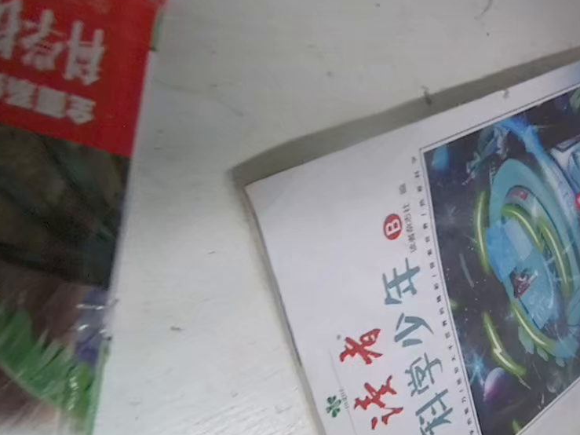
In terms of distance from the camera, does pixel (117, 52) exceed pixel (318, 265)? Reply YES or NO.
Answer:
NO
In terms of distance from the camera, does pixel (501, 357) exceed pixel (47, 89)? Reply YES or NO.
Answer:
YES
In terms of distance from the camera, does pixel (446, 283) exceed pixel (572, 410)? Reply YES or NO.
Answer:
NO
